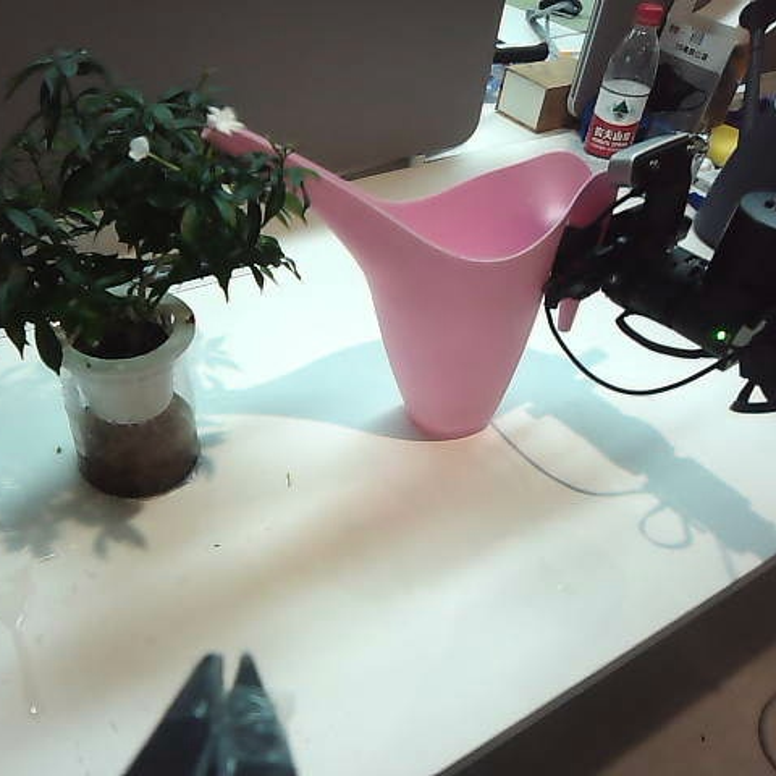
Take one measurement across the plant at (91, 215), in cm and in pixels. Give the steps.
Real size: about 16.6 cm
Edges: (48, 365), (129, 89)
Size in the image = sqrt((129 - 48)^2 + (365 - 89)^2) = 288 px
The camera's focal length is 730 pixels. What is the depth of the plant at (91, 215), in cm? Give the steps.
Distance from the camera = focal length * real size / size in the image = 730 * 16.6 / 288 = 42.1 cm
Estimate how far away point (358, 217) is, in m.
0.50
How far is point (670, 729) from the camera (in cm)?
106.3
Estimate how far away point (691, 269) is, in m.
0.53
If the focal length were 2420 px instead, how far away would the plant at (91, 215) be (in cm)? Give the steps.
Distance from the camera = focal length * real size / size in the image = 2420 * 16.6 / 288 = 139.5 cm
